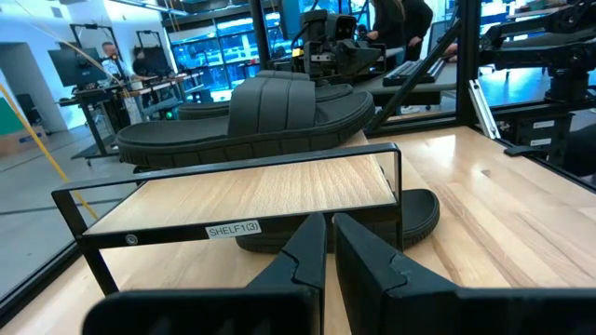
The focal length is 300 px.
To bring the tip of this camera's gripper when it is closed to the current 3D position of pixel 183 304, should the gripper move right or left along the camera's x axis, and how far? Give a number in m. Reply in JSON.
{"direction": "left", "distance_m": 0.024}

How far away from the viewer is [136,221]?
0.194m

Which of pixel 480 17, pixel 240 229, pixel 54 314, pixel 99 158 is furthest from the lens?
pixel 99 158

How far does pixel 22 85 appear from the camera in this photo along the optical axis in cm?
461.0

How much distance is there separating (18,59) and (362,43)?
6036mm

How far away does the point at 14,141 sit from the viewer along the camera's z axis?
4727 millimetres

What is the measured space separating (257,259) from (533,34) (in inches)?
33.49

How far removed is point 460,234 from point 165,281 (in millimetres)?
357

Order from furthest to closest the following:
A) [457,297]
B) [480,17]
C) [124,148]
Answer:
[480,17] > [124,148] > [457,297]

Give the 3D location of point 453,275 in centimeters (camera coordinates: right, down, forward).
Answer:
(15.1, 10.5, 29.8)

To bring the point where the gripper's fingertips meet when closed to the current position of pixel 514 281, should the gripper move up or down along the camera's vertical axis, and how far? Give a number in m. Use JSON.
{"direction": "down", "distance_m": 0.084}

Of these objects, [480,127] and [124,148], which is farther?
[480,127]

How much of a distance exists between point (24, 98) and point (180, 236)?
6279 mm

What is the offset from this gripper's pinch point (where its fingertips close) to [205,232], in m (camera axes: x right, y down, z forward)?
(-0.068, 0.018, 0.072)

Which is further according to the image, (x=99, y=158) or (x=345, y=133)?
(x=99, y=158)

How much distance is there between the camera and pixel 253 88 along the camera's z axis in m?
0.304

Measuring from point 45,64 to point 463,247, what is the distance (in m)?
6.166

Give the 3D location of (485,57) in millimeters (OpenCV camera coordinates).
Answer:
(463, -285, 750)

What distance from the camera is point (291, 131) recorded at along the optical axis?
0.287 metres

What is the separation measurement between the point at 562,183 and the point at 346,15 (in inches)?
17.79

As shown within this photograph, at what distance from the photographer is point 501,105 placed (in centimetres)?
74.3

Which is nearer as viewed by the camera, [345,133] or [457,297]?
[457,297]

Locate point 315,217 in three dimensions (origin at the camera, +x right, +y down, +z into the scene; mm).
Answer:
(5, 16, 101)

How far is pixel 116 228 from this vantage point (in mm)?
189

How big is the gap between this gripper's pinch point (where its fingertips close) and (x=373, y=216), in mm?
66

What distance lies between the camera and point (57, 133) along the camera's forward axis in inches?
194.05

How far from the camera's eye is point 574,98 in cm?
68.9
